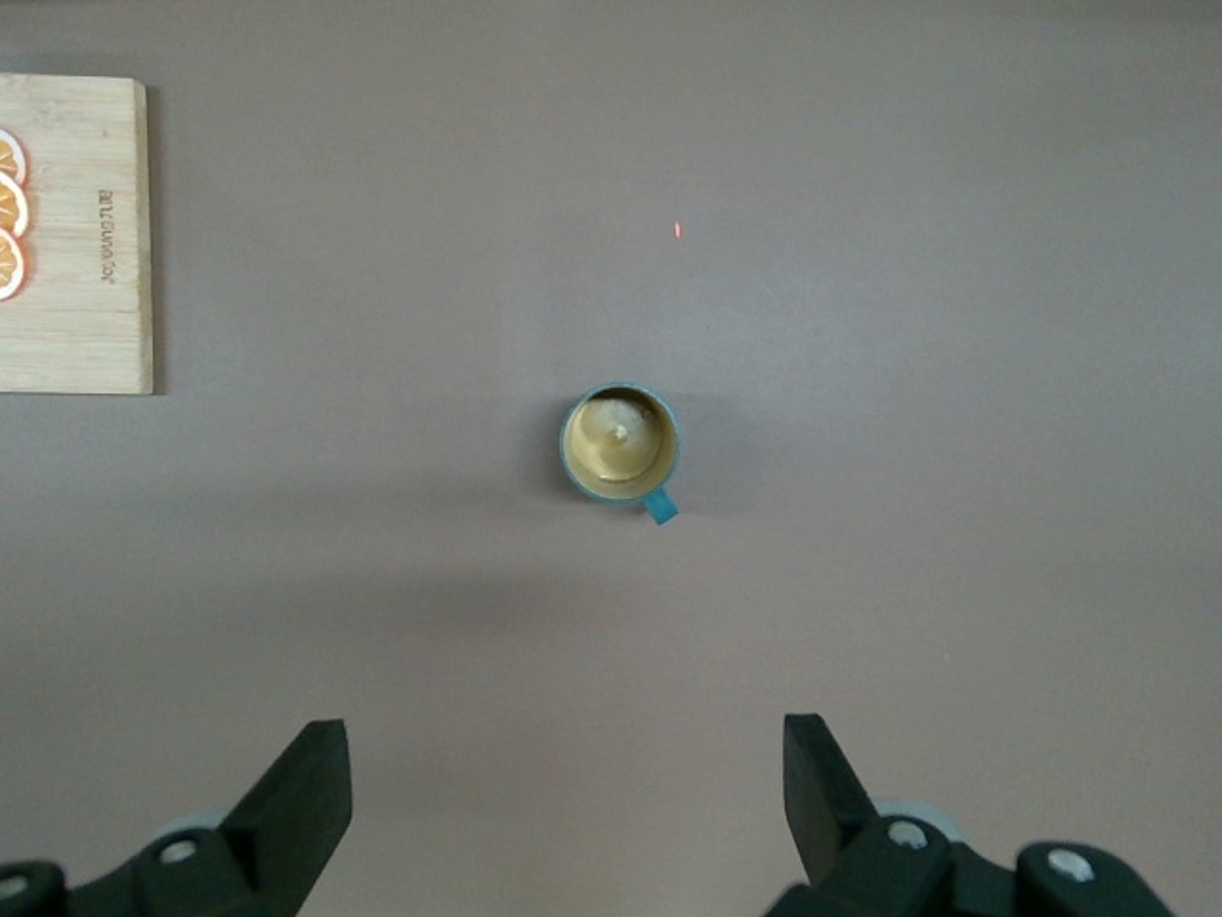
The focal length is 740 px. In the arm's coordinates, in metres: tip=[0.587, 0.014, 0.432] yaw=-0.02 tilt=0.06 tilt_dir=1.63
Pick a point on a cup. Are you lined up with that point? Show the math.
Cup: at (621, 430)
Going straight down, the gripper lands at: (599, 504)
Error right in the image ≈ 0.018 m
Error up in the image ≈ 0.059 m
Image right, in the arm's axes = (cos(yaw), sin(yaw)) = (cos(-0.02), sin(-0.02)) = (1.000, -0.020)
Image up, in the arm's axes = (-sin(yaw), cos(yaw)) = (0.020, 1.000)
Move = error right × image right + error up × image up = 0.018 × (1.000, -0.020) + 0.059 × (0.020, 1.000) = (0.019, 0.059) m
Target = tip + move = (0.587, 0.014) + (0.019, 0.059) = (0.606, 0.073) m
Distance to move = √(0.019² + 0.059²) = 0.062 m
Lined up (within 0.02 m)? 0.062 ≥ 0.02, so no
